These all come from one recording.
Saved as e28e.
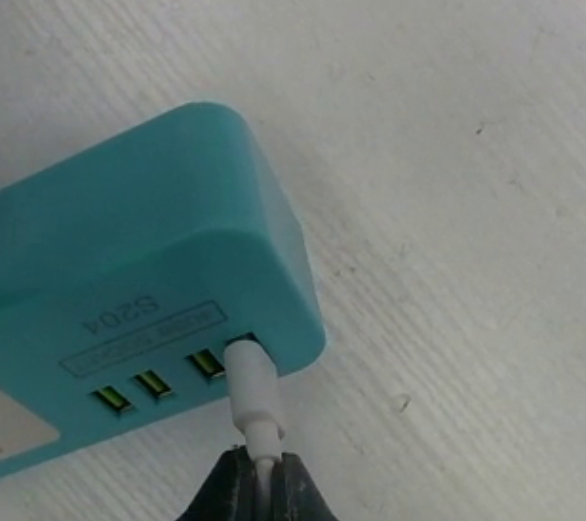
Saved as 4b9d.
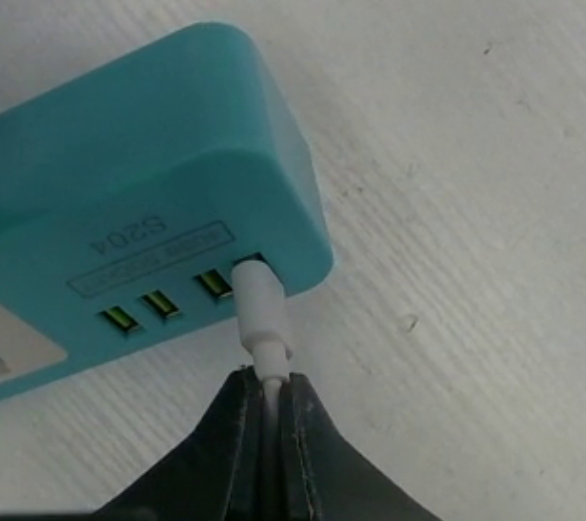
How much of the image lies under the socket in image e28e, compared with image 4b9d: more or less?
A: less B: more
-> A
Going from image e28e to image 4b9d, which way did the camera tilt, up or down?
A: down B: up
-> A
